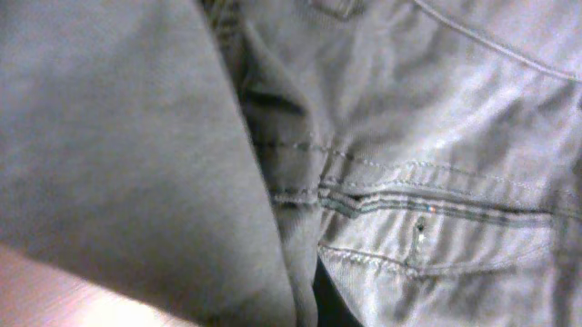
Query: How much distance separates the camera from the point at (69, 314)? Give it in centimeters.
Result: 11.2 centimeters.
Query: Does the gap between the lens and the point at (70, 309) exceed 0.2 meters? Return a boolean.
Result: False
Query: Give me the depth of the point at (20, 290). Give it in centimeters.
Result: 10.4 centimeters.
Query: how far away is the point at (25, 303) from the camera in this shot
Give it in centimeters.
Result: 10.6 centimeters.
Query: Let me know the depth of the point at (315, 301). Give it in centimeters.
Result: 6.3 centimeters.
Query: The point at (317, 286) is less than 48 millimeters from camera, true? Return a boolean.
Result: False
